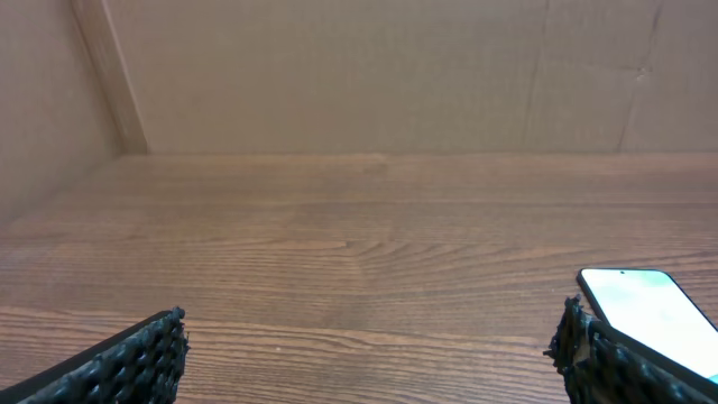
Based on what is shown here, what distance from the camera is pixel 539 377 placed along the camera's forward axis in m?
0.26

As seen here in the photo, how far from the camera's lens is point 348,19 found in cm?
53.4

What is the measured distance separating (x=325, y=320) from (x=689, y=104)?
606 millimetres

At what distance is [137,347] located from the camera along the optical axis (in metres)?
0.07

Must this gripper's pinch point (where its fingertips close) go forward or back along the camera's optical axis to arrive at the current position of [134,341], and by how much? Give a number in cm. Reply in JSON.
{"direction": "back", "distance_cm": 2.3}

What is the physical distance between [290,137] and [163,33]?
0.26m

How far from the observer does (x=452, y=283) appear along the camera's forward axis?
1.135ft

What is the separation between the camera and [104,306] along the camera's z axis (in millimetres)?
346

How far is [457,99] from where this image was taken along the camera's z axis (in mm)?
569

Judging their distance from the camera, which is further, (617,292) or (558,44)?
(558,44)

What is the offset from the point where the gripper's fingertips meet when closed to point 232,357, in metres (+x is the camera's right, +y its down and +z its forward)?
(-0.100, 0.089, 0.193)

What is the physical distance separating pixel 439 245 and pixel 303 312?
0.16m

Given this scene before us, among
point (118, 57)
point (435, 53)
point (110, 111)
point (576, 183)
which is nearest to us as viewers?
point (576, 183)

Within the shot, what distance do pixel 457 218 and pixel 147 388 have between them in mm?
397

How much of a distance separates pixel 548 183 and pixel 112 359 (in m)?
0.53

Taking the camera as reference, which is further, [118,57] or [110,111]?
[110,111]

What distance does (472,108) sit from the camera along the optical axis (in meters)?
0.57

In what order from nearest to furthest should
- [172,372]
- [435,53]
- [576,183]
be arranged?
[172,372] → [576,183] → [435,53]

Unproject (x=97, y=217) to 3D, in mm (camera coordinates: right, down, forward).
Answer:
(-360, 20, 495)

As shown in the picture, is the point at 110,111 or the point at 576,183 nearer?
the point at 576,183

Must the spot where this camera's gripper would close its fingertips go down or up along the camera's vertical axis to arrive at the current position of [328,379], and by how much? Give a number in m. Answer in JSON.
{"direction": "down", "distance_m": 0.096}

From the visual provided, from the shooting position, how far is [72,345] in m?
0.31

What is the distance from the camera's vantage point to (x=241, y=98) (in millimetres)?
615

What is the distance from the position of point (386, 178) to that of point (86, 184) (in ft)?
1.61

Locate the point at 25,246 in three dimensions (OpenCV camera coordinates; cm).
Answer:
(-41.4, 5.4, 44.6)

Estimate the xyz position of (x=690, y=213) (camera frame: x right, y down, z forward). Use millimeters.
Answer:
(380, 13, 415)

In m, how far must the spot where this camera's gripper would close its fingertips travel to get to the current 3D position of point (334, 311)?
0.24
